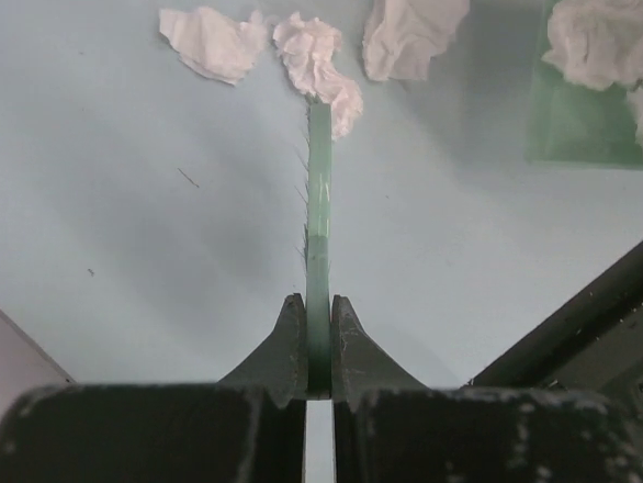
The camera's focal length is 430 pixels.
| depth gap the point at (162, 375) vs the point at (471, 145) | 0.076 meters |
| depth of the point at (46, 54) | 0.387 meters |
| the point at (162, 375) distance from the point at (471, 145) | 0.365 meters |
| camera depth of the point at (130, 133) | 0.390 meters |
